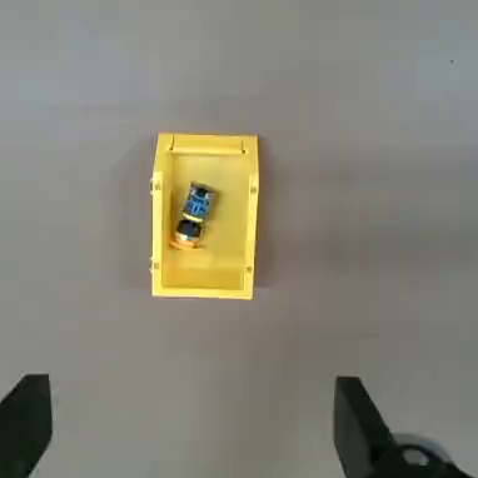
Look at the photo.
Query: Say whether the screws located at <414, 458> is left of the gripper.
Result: no
